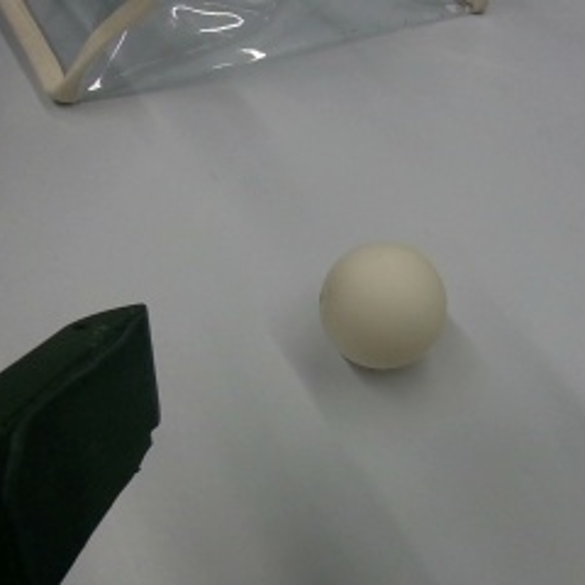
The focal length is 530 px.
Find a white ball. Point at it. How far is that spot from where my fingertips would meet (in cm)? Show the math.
Where the fingertips would meet: pixel (409, 322), depth ≈ 11.2 cm
White ball: pixel (383, 296), depth ≈ 14.9 cm
Forward = object depth − fingertip depth = 14.9 − 11.2 = 3.7 cm
Right of the fingertips ≈ -0.4 cm
Down from the fingertips ≈ -0.5 cm
Total distance = √(forward² + right² + down²) = √(3.7² + (-0.4)² + (-0.5)²) = 3.8 cm
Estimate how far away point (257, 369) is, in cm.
17.1
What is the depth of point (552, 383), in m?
0.18
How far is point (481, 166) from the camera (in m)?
0.24
